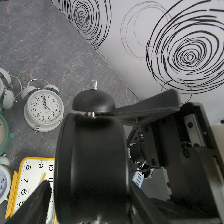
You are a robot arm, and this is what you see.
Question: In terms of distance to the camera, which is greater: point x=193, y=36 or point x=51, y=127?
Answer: point x=193, y=36

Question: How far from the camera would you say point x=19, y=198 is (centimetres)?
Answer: about 24.3 cm

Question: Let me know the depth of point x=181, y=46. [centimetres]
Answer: about 52.6 cm

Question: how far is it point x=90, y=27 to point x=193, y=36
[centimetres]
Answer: about 43.3 cm

